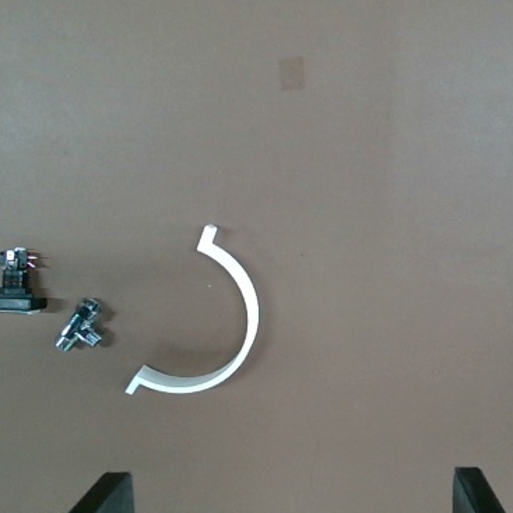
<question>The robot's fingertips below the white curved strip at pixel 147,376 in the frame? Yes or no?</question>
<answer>yes</answer>
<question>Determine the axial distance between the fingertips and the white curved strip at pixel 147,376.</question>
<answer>39.3 centimetres</answer>
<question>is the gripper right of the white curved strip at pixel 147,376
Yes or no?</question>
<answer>yes</answer>
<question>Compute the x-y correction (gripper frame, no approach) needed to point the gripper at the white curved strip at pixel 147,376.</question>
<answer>left: 18.1 centimetres, down: 7.6 centimetres</answer>
